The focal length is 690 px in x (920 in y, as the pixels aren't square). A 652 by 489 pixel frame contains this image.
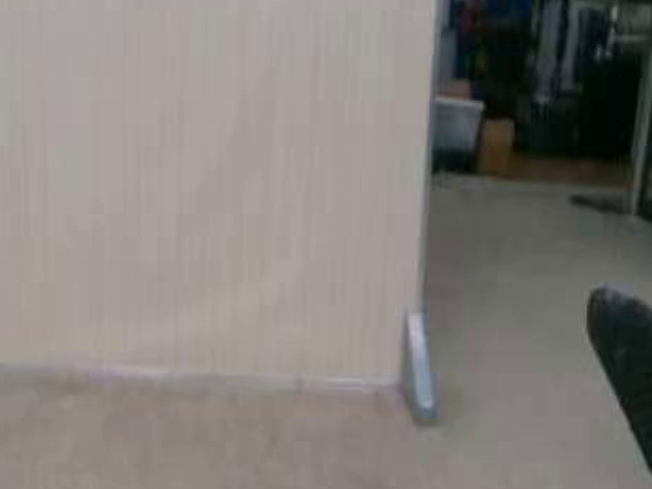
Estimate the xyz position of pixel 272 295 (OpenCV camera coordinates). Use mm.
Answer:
(-100, 69, 1226)

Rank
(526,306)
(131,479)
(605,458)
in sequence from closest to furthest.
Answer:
(131,479) → (605,458) → (526,306)

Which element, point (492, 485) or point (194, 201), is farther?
point (194, 201)

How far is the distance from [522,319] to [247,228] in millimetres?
814

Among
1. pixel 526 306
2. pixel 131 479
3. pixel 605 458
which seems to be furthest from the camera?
pixel 526 306

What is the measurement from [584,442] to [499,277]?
0.984 metres

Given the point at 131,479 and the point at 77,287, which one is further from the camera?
the point at 77,287

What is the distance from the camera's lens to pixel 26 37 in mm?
1096

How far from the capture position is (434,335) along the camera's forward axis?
154.7 centimetres

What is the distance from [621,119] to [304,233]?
14.218 feet

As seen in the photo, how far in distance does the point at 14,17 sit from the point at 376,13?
1.934 ft

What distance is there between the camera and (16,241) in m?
1.151

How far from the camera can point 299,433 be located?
1068 mm

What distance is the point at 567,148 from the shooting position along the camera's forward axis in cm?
506.1

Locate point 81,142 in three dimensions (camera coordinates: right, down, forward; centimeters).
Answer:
(-41.8, -13.1, 113.8)

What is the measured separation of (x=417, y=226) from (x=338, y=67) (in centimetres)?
24.8

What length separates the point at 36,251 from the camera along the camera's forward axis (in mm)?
1159

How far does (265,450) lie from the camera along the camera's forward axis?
1.009 m

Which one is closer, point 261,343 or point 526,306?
point 261,343

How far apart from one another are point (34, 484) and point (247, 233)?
1.613ft

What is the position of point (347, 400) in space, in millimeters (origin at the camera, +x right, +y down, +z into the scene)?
(31, 201, 1195)

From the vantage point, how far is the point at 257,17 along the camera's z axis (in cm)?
113.6

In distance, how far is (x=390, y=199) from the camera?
1217 millimetres
